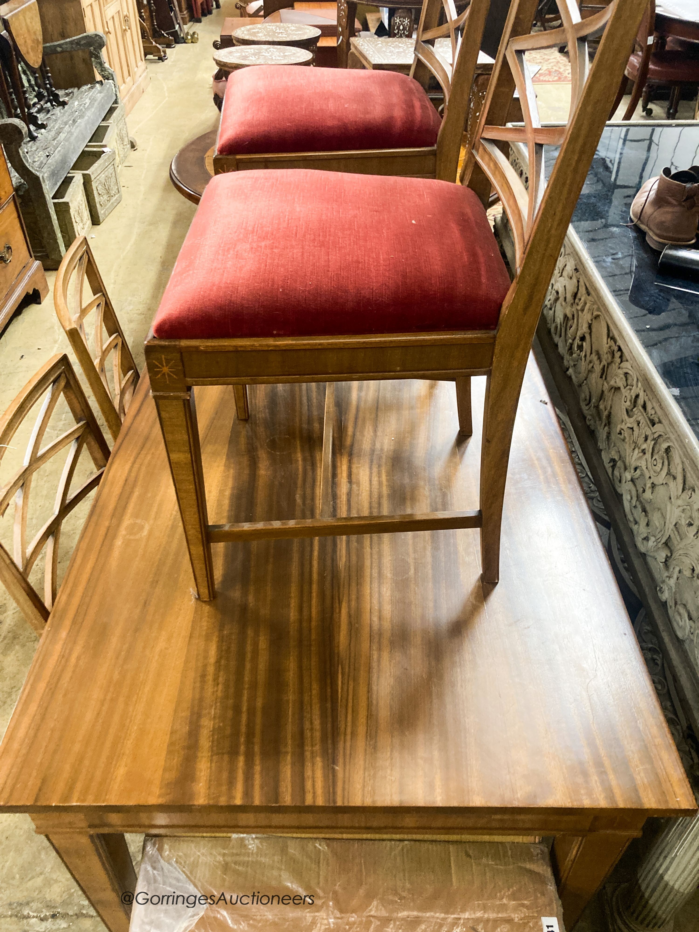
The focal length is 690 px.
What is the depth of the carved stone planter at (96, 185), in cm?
286.1
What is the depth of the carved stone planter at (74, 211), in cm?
258.6
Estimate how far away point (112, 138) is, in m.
3.229
